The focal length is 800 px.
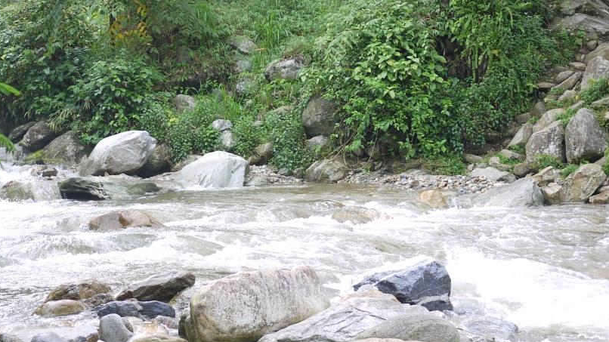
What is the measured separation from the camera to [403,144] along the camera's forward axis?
1255 cm

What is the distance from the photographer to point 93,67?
14872mm

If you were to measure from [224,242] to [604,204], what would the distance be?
494cm

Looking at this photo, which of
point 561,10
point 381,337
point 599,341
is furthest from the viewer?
point 561,10

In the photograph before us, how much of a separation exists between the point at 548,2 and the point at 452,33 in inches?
84.7

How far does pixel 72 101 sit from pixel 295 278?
35.9 feet

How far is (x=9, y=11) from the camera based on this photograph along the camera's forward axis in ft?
52.8

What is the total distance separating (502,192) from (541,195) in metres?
0.49

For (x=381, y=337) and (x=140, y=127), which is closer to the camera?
(x=381, y=337)

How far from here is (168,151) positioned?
13999 millimetres

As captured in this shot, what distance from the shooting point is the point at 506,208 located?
1009cm

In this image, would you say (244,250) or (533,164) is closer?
(244,250)

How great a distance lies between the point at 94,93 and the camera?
14580 millimetres

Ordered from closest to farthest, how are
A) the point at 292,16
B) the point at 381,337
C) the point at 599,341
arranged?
the point at 381,337 → the point at 599,341 → the point at 292,16

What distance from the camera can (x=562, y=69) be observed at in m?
13.0

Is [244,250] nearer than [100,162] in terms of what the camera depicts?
Yes

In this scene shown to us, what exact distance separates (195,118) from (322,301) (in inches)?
376

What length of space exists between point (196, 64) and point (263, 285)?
11647mm

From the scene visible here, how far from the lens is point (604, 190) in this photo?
10.3m

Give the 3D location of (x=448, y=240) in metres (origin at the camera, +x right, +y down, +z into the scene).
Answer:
(1.48, 0.71, 8.31)

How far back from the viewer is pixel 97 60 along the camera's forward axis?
605 inches

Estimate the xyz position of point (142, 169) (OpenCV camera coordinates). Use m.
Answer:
(-2.75, -0.03, 13.40)

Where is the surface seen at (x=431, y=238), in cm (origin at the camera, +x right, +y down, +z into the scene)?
(132, 70, 841)
